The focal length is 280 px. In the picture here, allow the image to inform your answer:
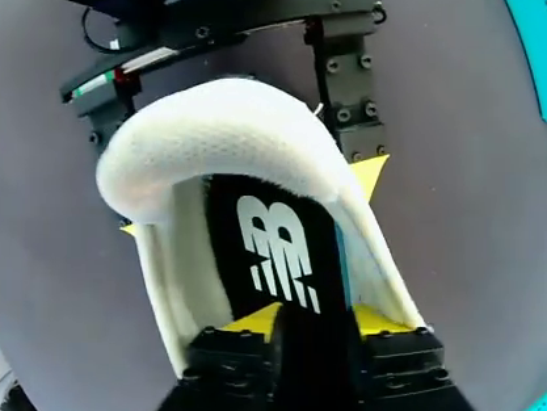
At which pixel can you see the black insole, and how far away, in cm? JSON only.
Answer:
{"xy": [270, 256], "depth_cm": 11.7}

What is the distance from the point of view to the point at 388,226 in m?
0.159

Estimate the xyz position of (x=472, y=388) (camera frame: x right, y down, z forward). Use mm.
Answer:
(188, 186, 176)

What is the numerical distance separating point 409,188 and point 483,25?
163mm

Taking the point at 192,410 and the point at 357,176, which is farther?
the point at 357,176

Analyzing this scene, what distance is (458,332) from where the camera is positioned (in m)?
0.167

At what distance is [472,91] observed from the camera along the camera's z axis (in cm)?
14.8

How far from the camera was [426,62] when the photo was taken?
0.147 metres

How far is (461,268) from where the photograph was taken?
6.37 inches

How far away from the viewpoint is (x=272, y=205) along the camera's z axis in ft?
0.363

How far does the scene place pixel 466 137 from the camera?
0.152 m

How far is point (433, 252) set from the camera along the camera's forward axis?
0.526 ft

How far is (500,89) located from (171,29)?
22.4 centimetres

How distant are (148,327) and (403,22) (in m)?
0.274

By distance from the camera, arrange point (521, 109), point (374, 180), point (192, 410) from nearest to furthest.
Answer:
point (192, 410)
point (374, 180)
point (521, 109)

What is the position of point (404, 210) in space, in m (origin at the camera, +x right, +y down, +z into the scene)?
(0.081, 0.003, 0.158)

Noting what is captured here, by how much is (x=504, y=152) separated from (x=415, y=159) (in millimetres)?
86

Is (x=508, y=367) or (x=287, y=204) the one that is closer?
(x=287, y=204)
